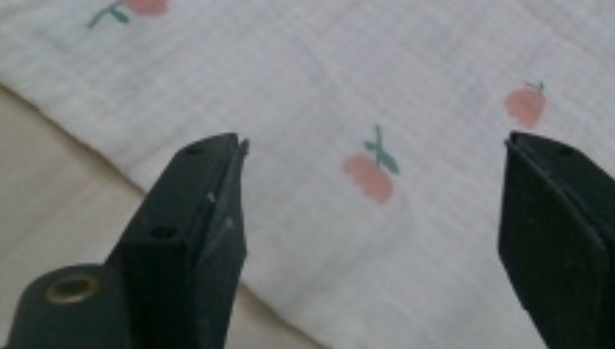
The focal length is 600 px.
- the spot at pixel column 311, row 314 camera range: 16 cm.
- the spot at pixel column 358, row 84 distance to camera: 21 cm.
- depth to the spot at pixel column 430, row 20: 23 cm.
- viewer distance to the spot at pixel column 494, row 76: 22 cm.
- depth to the spot at pixel column 101, row 211: 16 cm.
- the spot at pixel column 34, row 211 distance from lens: 16 cm.
